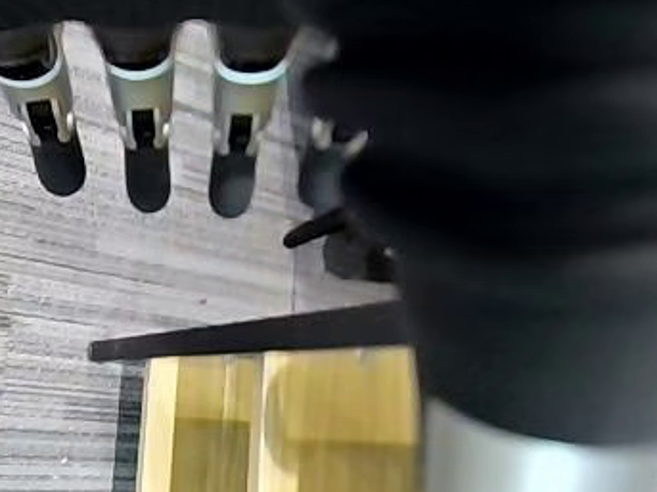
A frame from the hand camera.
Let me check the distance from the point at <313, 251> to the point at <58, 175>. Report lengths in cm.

66.0

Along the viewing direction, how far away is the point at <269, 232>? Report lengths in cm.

77.8

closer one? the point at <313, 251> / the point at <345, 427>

point at <345, 427>

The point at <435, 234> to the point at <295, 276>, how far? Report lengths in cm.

73.4

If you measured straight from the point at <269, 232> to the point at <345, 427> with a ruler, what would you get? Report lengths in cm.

38.6

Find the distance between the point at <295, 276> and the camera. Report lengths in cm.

79.4

